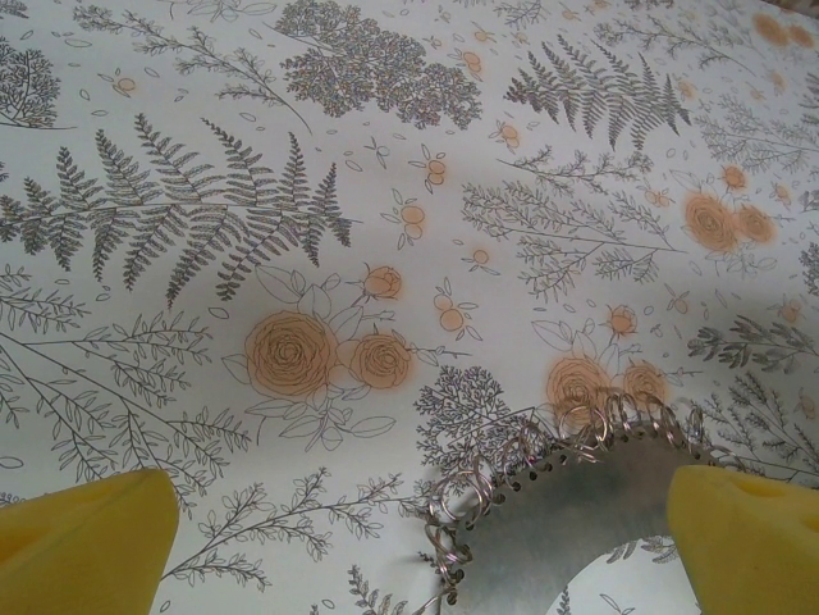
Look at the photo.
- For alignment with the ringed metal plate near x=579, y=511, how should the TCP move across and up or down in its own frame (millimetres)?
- Aligning the claw with the ringed metal plate near x=579, y=511 in the tool frame takes 76 millimetres right and 117 millimetres down.
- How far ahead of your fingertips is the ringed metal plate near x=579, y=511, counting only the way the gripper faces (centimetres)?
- The remaining forward travel before the fingers are even with the ringed metal plate near x=579, y=511 is 10.0 centimetres.
